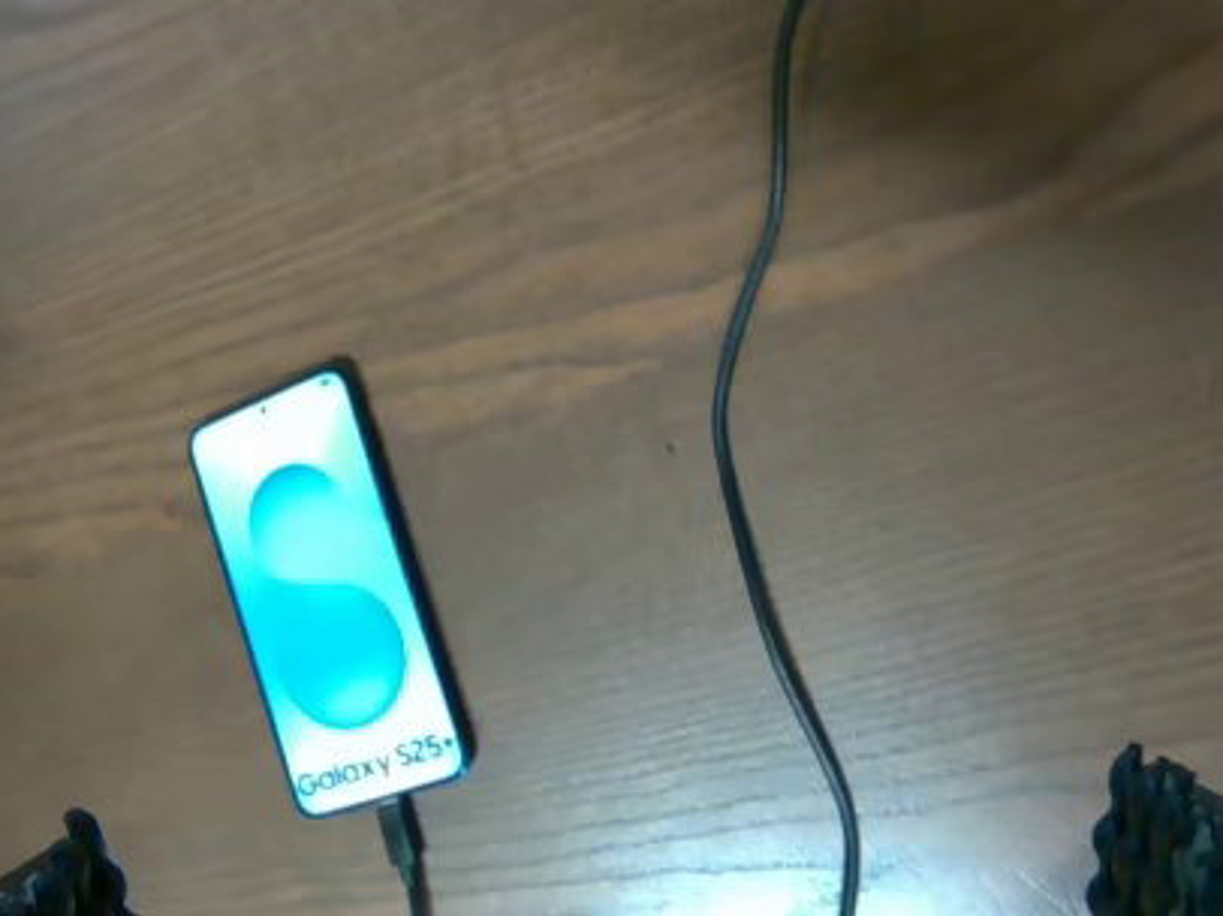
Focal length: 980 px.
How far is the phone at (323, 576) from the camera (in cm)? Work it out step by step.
Actual size ~ 15.6 cm
Edges: (266, 394), (391, 794)
Apparent size = sqrt((391 - 266)**2 + (794 - 394)**2) = 419 px
Depth = focal length * actual size / apparent size = 980 * 15.6 / 419 = 36.5 cm
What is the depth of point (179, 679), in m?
0.39
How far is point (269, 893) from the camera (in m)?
0.38
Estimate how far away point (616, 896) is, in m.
0.34
